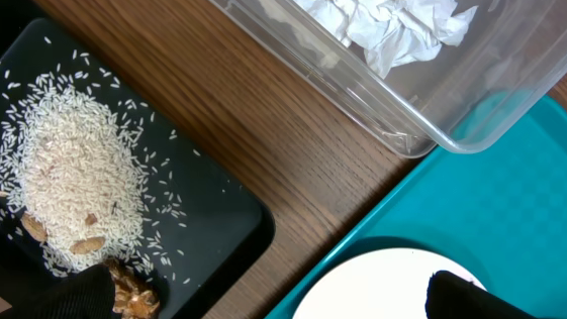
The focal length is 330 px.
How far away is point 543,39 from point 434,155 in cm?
12.1

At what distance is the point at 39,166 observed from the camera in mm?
264

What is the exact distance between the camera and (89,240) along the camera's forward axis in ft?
0.89

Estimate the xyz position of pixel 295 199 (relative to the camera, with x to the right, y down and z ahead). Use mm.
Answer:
(10, 35, 286)

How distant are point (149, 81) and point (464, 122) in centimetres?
24.7

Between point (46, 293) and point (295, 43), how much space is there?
24.0 centimetres

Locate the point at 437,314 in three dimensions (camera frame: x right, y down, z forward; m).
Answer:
(0.043, 0.043, 0.091)

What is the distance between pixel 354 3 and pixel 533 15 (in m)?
0.15

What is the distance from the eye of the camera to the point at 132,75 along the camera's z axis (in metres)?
0.27

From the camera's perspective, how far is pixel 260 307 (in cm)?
29.2

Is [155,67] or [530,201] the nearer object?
[155,67]

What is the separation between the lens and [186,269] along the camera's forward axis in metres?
0.28

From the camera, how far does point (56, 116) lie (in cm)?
26.3

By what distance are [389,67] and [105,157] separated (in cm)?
23.8

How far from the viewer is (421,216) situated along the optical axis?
292 millimetres

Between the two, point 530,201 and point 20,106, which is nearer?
point 20,106

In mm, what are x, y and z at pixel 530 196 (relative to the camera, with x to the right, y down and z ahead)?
(220, 33, 297)

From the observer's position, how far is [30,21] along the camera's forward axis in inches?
10.10

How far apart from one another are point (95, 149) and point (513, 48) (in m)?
0.35

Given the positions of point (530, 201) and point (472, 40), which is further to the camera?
point (530, 201)

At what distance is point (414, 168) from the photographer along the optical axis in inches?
10.80
